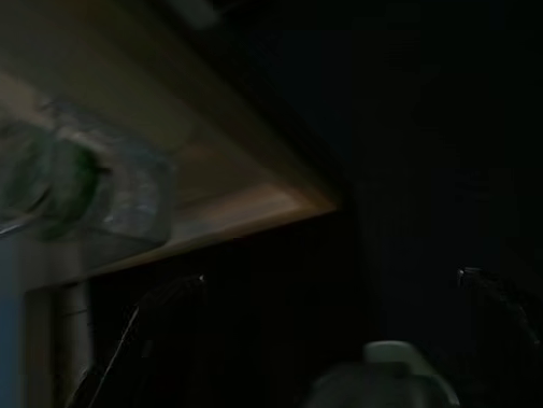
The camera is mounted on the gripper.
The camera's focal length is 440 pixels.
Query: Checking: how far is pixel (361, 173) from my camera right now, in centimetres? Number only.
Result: 55.3
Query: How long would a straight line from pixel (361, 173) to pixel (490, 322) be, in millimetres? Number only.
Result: 484
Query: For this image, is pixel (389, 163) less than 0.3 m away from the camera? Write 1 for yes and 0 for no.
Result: 0
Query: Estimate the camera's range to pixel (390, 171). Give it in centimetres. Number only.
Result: 53.9
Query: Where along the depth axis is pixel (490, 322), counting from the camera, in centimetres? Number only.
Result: 8.0
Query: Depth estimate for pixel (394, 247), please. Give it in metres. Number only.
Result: 0.527
